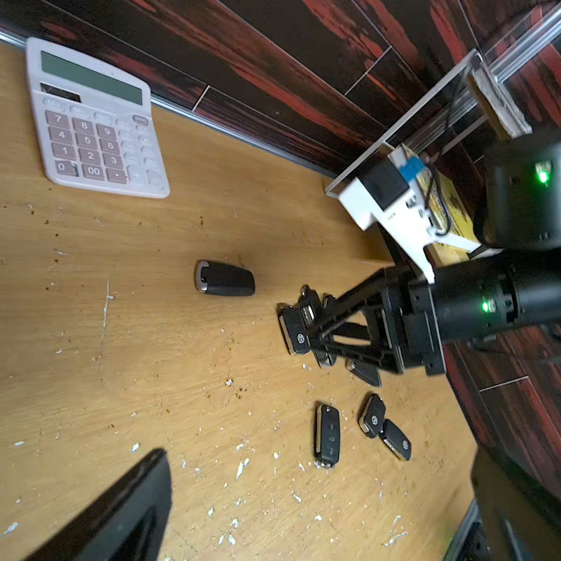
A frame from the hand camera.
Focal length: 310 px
- Which gripper side, right or left, should face away from the calculator at <99, 148> for a sideways push, as the camera sees it?
A. left B. right
- B
- Measuring distance in pixels from the image's bottom edge, which of the calculator at <99, 148> or the black flip car key at <327, 449> is closer?
A. the calculator B. the black flip car key
- B
- After the wrist spins the camera half a turn around its viewing axis, where would the black flip car key at <327, 449> be relative to the calculator at <99, 148>: right or left?
A. left B. right
- A
